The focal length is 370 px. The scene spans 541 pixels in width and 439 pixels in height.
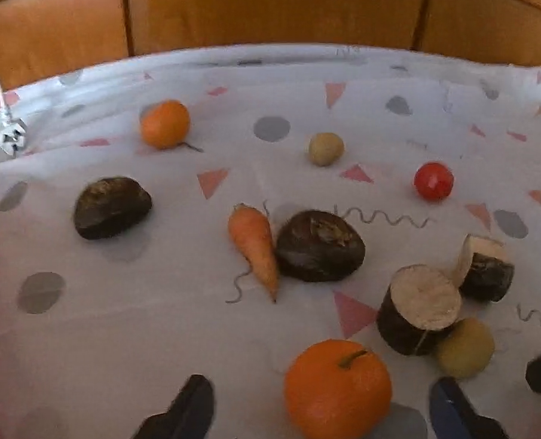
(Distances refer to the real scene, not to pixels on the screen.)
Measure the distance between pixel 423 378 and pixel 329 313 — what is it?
5.3 centimetres

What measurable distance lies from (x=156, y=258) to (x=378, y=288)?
0.390 feet

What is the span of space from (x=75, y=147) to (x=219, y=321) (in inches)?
8.21

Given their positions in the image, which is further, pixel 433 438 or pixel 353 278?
pixel 353 278

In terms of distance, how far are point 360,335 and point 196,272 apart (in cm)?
8.7

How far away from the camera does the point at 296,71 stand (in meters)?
0.401

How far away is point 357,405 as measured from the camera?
4.11 inches

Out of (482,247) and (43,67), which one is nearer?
(482,247)

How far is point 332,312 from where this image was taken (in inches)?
6.57

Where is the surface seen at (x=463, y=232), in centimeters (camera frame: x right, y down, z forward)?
(12.4, 0.5, 21.5)

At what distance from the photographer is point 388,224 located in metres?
0.219

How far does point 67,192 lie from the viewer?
233 mm

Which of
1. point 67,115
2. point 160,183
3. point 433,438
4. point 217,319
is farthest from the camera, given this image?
point 67,115

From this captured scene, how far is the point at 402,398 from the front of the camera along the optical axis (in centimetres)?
13.1

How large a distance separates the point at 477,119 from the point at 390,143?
150 millimetres

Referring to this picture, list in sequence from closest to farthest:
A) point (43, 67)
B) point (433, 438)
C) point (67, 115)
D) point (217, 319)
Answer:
point (433, 438), point (217, 319), point (67, 115), point (43, 67)

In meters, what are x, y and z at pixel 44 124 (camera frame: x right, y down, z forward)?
(-0.246, -0.112, 0.336)

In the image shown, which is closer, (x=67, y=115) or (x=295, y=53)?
(x=67, y=115)

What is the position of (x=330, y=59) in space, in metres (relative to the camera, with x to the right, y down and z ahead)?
(0.070, -0.211, 0.442)

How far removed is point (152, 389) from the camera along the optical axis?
0.439 ft

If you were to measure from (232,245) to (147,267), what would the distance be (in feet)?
0.157

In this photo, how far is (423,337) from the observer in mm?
137

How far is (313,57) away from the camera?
0.437 metres
